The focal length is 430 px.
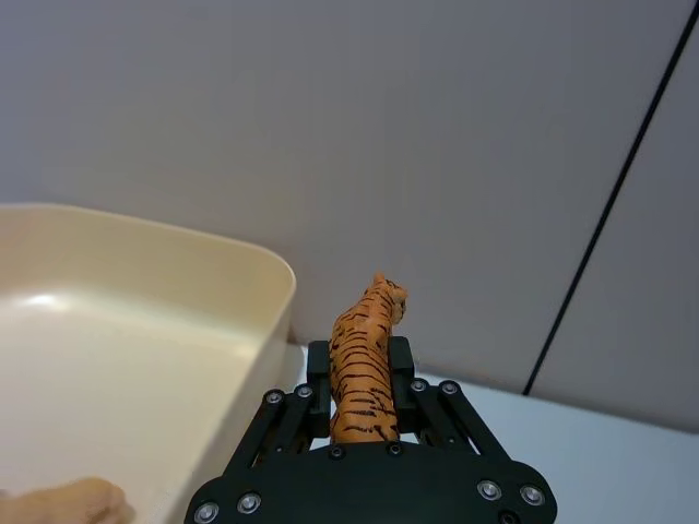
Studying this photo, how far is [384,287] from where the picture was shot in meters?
0.181

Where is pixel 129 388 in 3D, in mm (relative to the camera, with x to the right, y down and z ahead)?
(-150, 86, 292)

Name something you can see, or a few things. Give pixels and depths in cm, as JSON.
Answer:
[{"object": "box wall", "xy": [261, 316], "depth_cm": 33.1}, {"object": "tiger", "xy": [367, 372], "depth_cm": 15.4}]

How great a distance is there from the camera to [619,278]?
280 mm

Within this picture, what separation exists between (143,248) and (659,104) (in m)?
0.350

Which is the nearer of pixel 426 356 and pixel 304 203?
pixel 304 203

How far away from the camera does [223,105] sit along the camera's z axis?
276 millimetres

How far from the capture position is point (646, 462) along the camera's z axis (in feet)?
0.971

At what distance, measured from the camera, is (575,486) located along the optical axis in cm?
27.5

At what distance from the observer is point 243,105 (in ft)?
0.896

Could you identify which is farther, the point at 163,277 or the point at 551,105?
the point at 163,277

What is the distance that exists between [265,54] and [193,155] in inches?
3.44

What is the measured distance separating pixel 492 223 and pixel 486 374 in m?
0.130

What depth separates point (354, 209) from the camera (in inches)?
11.54

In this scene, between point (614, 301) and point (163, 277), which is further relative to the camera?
point (163, 277)

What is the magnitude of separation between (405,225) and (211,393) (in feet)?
0.581

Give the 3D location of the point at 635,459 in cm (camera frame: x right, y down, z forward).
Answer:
(20.0, 13.7, 29.7)

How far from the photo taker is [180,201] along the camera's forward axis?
317 millimetres
